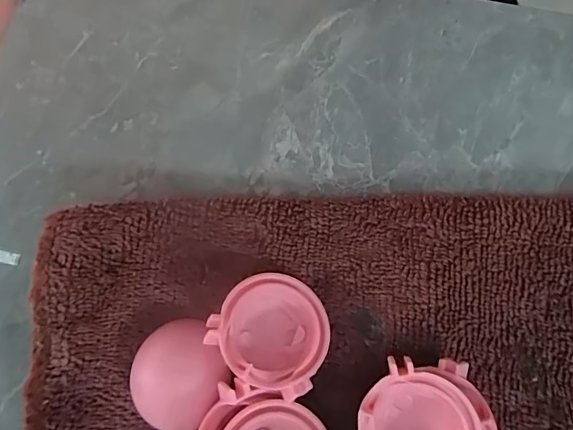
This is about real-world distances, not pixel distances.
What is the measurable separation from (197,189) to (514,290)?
10.1 centimetres

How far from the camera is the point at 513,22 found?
137mm

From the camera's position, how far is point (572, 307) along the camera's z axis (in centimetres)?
12.3

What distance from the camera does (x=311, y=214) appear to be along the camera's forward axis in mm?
131

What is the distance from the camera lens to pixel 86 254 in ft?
0.418

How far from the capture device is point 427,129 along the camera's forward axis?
0.138 m

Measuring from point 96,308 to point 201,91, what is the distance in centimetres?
7.4

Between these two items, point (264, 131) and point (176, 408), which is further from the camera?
point (264, 131)

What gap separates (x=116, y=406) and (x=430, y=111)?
0.130 m

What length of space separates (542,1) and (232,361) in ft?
0.992

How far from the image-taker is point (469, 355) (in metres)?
0.125

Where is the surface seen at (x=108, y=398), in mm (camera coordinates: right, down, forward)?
(-50, 52, 135)

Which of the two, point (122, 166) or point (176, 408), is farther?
point (122, 166)

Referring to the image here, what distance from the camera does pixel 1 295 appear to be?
0.482ft

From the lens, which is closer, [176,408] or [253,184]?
[176,408]

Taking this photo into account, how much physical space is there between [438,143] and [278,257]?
0.063 meters

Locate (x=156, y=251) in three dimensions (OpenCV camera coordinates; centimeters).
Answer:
(-3.7, 1.0, 13.1)

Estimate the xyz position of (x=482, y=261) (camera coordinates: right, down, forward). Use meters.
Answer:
(0.056, 0.013, 0.123)

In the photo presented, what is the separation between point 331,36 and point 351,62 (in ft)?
0.039

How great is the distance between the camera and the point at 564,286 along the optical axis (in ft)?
0.402

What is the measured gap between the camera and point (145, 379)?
5.08 inches
